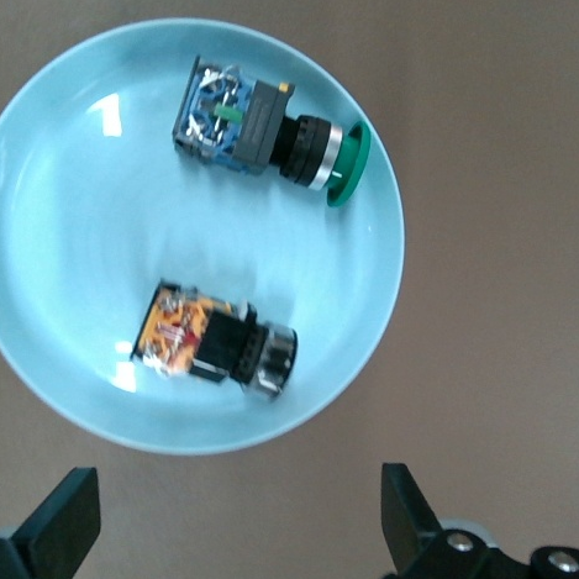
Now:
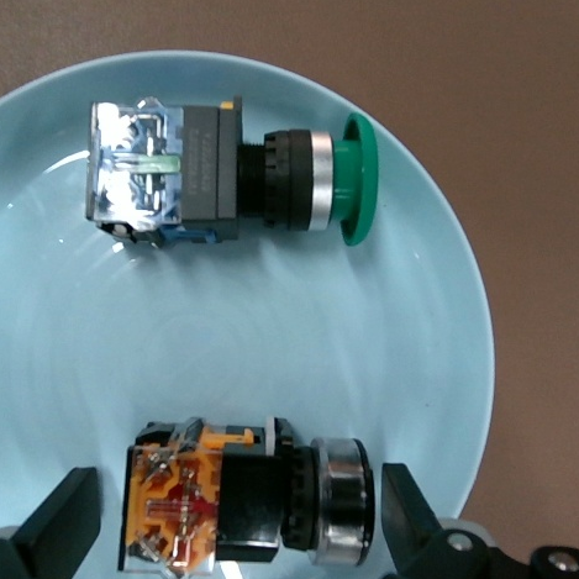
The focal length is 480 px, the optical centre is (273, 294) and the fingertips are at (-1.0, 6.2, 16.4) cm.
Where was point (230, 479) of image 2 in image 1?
[213, 327]
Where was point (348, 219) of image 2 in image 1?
[335, 188]
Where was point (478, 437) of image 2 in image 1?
[367, 349]
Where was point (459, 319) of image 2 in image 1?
[381, 276]
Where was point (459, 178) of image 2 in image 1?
[415, 184]
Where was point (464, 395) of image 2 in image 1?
[367, 324]
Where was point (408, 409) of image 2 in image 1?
[330, 322]
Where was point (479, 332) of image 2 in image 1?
[390, 289]
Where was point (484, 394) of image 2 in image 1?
[379, 326]
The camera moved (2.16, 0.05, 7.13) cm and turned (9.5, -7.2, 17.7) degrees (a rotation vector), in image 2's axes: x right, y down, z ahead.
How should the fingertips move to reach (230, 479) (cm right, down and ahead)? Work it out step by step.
Match in image 1: (213, 327)
Lens distortion: small
Without the rotation = (213, 327) rotated by (-9.5, 7.2, -17.7) degrees = (298, 415)
Parallax in x = 298 - 230 = 68 px
Pixels from centre = 298 - 273 = 25 px
Depth = (focal length * move right - pixels from centre * move ahead) / parallax = (480 * 2.16 - 25 * 7.13) / 68 = (1036.8 - 178.25) / 68 = 858.55 / 68 = 12.6 cm
Right of the camera = (x - centre x) * depth / focal length = (230 - 273) * 12.6 / 480 = -1.1 cm
Down from the camera = (y - centre y) * depth / focal length = (479 - 294) * 12.6 / 480 = 4.9 cm
Offset = (right, down, depth) - fingertips = (-1.1, 4.9, 12.6) - (-1.0, 6.2, 16.4) = (-0.1, -1.3, -3.8) cm
Is that point where the fingertips would close? maybe
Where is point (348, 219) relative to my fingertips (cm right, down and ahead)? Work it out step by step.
Match in image 1: (335, 188)
Lens distortion: small
Without the rotation = (335, 188) rotated by (-9.5, 7.2, -17.7) degrees = (371, 244)
Parallax in y = 244 - 219 = 25 px
Pixels from centre = 244 - 294 = -50 px
Depth = (focal length * move down - pixels from centre * move ahead) / parallax = (480 * 0.05 - (-50) * 7.13) / 25 = (24 - (-356.5)) / 25 = 380.5 / 25 = 15.2 cm
Right of the camera = (x - centre x) * depth / focal length = (348 - 273) * 15.2 / 480 = 2.4 cm
Down from the camera = (y - centre y) * depth / focal length = (219 - 294) * 15.2 / 480 = -2.4 cm
Offset = (right, down, depth) - fingertips = (2.4, -2.4, 15.2) - (-1.0, 6.2, 16.4) = (3.4, -8.6, -1.2) cm
Is that point where the fingertips would close? no
